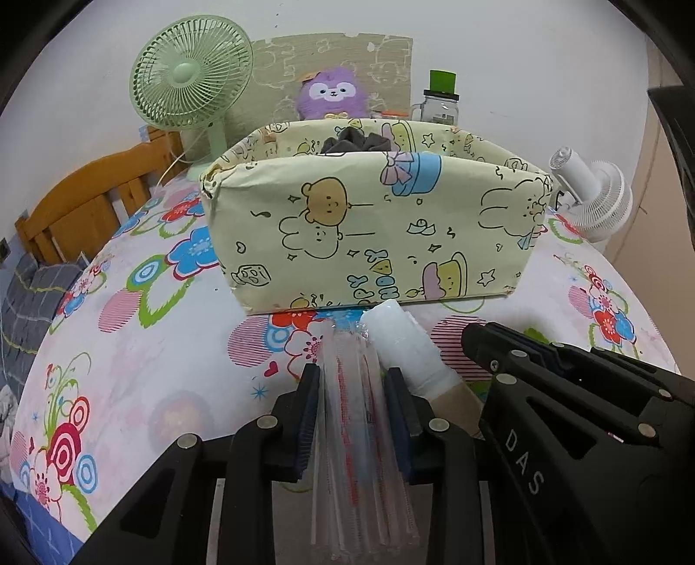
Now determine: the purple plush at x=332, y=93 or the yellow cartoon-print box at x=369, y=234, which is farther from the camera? The purple plush
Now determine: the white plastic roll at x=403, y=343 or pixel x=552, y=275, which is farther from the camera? Pixel x=552, y=275
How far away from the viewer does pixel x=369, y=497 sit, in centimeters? 8 centimeters
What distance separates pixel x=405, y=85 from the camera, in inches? 18 inches
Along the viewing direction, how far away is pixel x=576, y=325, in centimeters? 16 centimeters
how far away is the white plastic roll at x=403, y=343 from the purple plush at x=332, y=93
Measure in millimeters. 497 millimeters
